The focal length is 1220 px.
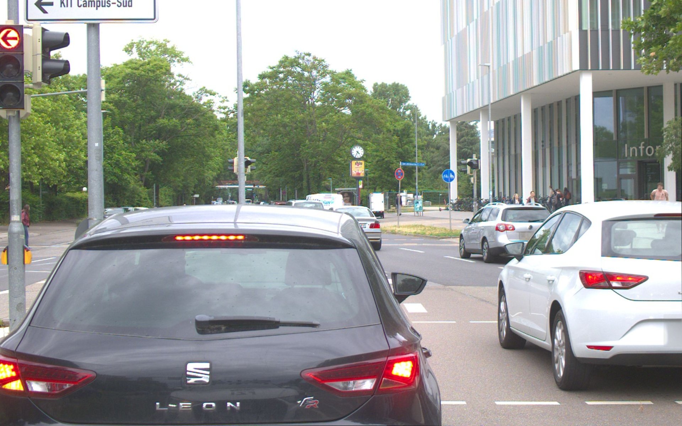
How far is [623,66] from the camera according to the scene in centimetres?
6587

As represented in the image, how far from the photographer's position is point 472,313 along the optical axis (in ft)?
53.0

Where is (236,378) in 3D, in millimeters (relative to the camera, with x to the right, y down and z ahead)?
(-345, 569, 4090)

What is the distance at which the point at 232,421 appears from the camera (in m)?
4.03

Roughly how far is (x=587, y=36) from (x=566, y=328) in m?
58.6

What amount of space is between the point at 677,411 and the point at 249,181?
33950 millimetres

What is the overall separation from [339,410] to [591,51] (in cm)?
6392

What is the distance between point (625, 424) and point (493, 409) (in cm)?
101

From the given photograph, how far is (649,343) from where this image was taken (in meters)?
8.08

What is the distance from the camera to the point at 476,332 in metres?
13.7

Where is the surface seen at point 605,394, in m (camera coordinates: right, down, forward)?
(1.83, 1.27, 8.37)

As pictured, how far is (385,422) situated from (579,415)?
4.70 meters

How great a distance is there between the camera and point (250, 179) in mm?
46355

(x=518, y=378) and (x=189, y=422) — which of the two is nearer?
(x=189, y=422)

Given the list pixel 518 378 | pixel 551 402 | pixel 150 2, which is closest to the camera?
pixel 551 402

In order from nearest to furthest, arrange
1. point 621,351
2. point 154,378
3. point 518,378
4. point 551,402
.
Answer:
point 154,378
point 621,351
point 551,402
point 518,378

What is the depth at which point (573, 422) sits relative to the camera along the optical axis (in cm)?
818

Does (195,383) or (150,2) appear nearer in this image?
(195,383)

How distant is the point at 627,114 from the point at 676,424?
239 ft

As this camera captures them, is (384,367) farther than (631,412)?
No

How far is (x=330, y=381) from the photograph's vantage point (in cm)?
414

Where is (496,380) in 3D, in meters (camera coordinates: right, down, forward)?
(1.29, 1.40, 9.96)

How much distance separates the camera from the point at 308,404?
13.2 ft
